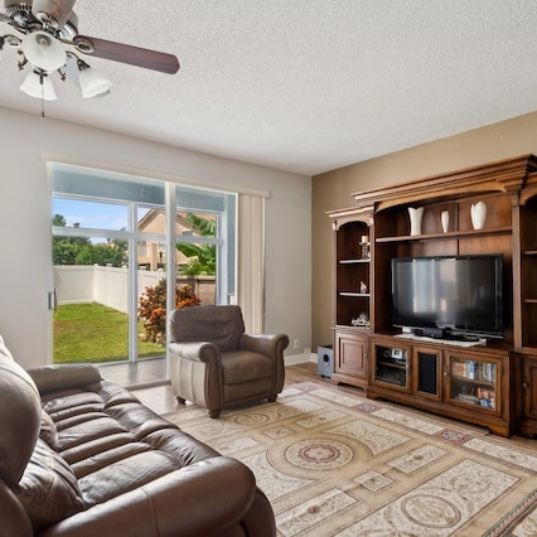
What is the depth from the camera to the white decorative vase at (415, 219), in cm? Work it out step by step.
Edge pixels: (416, 207), (416, 236)
Physical span across the line of sight ≈ 29.4 cm
Span in pixels = 236 - 207 = 29 px
Focal length ≈ 410 px
Depth = focal length × physical span / span in pixels = 410 × 29.4 / 29 = 415.7 cm
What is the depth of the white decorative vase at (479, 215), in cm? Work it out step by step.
Edge pixels: (478, 201), (478, 230)
Physical span across the line of sight ≈ 26.2 cm
Span in pixels = 230 - 201 = 29 px
Depth = focal length × physical span / span in pixels = 410 × 26.2 / 29 = 370.4 cm
